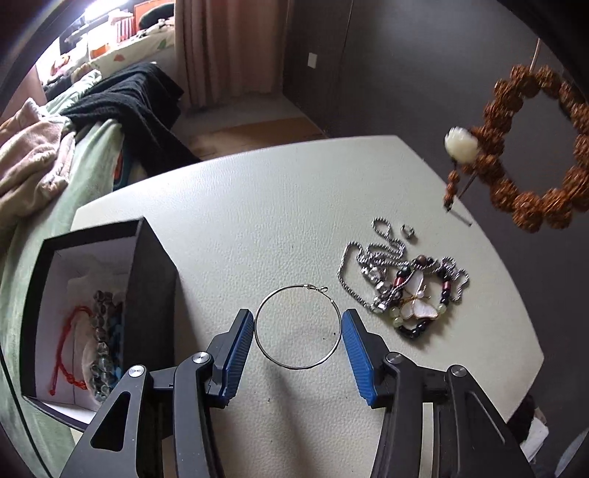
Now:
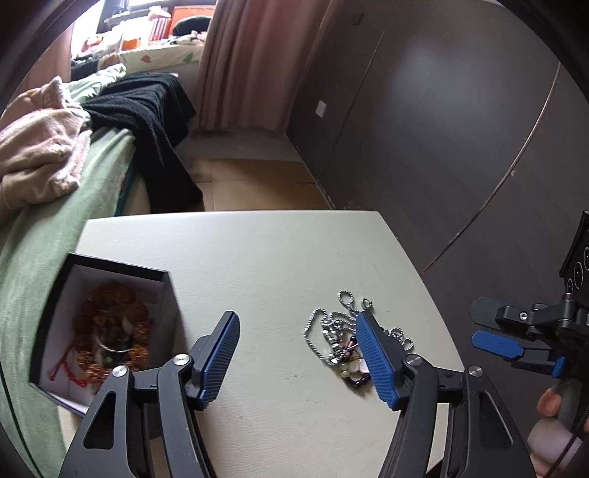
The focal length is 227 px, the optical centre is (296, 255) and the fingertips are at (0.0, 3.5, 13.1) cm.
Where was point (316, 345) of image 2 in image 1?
[355, 289]
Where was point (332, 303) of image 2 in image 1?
[366, 235]
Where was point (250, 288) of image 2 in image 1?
[262, 231]
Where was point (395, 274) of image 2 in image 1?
[432, 195]
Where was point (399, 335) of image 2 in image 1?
[450, 267]
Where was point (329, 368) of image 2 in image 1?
[377, 317]
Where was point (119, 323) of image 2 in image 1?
[110, 301]
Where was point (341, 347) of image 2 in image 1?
[388, 286]
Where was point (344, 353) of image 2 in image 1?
[392, 294]
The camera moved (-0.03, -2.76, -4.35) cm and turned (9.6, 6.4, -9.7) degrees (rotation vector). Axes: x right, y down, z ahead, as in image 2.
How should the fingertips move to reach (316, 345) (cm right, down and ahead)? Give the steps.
In image 1: (355, 289)
Lens distortion: small
Corrected for the turn = (355, 289) rotated by (-9.6, -6.4, 9.7) degrees = (321, 336)
Shift in y = 336 - 345 = -9 px, too small to triangulate
Estimated depth ≈ 19.4 cm
Right of the camera ≈ 1.8 cm
Down from the camera ≈ 8.2 cm
From the fingertips = (right, down, depth) - fingertips = (1.8, 8.2, 19.4) - (0.0, 3.5, 13.1) = (1.8, 4.7, 6.3) cm
If I closed now, would that point be between the fingertips? no
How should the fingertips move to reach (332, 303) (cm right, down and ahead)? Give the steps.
In image 1: (366, 235)
Lens distortion: too large to triangulate
Estimated depth ≈ 22.6 cm
Right of the camera ≈ 3.7 cm
Down from the camera ≈ 4.9 cm
From the fingertips = (right, down, depth) - fingertips = (3.7, 4.9, 22.6) - (0.0, 3.5, 13.1) = (3.7, 1.4, 9.5) cm
If I closed now, would that point be between the fingertips? no
